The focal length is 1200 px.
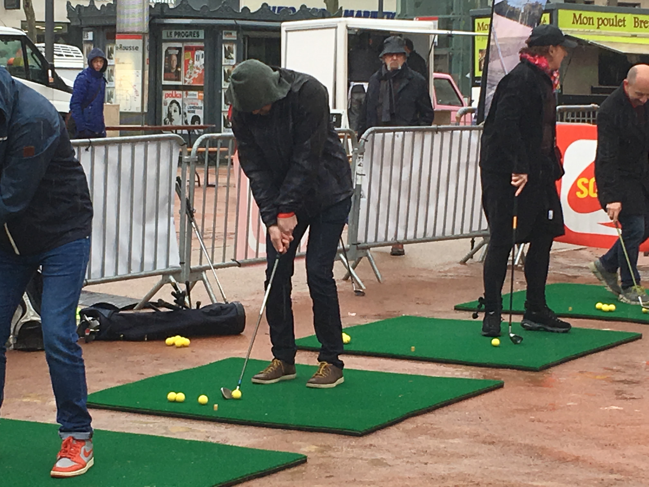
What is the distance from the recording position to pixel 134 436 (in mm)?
5828

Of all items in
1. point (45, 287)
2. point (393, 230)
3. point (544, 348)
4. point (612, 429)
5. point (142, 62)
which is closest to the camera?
point (45, 287)

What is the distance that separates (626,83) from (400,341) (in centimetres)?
300

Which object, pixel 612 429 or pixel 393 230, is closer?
pixel 612 429

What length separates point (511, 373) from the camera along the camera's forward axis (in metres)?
7.46

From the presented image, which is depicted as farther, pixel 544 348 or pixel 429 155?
pixel 429 155

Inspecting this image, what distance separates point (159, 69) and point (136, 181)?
2007cm

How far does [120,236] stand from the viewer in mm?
9023

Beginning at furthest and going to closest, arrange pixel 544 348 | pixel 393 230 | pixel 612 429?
1. pixel 393 230
2. pixel 544 348
3. pixel 612 429

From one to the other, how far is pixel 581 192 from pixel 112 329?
5653mm

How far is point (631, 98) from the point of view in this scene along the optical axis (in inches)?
379

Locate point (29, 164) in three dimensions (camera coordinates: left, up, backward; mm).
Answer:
(1179, 313, -4793)

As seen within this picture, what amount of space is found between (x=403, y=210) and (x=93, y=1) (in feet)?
73.3

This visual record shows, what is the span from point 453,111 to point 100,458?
20.5m

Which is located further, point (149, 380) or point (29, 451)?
point (149, 380)

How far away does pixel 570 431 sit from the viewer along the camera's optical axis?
6047 mm

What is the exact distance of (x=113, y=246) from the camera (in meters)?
8.97

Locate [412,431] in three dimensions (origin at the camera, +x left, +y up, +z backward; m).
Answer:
(-0.44, -0.94, -6.04)

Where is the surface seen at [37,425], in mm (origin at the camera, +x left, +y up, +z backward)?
(1449, -920, -6055)

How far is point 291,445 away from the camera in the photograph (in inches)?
227

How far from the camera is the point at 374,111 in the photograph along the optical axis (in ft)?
44.7

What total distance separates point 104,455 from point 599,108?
576 cm

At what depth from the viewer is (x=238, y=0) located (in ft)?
112
